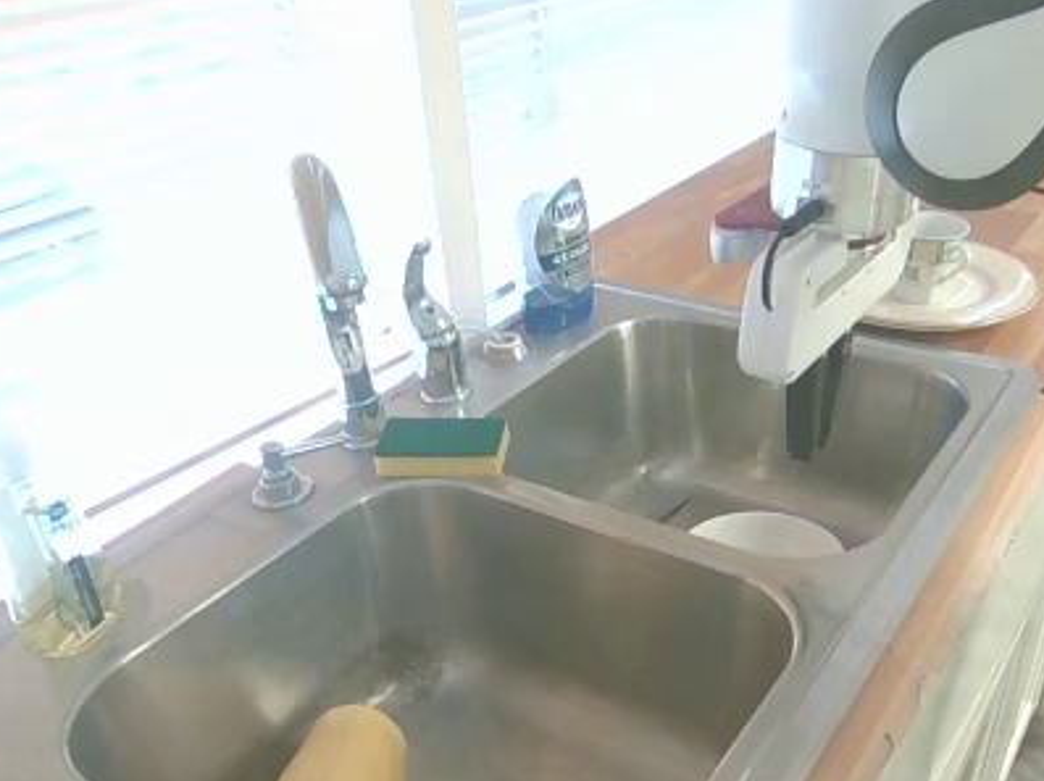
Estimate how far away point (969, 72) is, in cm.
46.9
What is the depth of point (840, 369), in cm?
72.9
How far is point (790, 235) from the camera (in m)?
0.59
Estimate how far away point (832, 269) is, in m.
0.63
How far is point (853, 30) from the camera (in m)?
0.56
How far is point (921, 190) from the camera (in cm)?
52.2
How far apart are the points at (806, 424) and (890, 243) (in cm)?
13.8
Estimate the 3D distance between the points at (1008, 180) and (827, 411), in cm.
27.6
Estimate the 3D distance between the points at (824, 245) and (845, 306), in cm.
6.9
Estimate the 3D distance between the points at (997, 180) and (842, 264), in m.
0.17
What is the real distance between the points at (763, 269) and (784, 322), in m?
0.03
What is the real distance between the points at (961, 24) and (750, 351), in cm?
21.5
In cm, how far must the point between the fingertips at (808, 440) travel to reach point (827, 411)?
2.5
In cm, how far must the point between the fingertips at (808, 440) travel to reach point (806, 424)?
3.8
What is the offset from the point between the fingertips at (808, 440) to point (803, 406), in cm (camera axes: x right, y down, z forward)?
-1.1, -2.1, -4.5
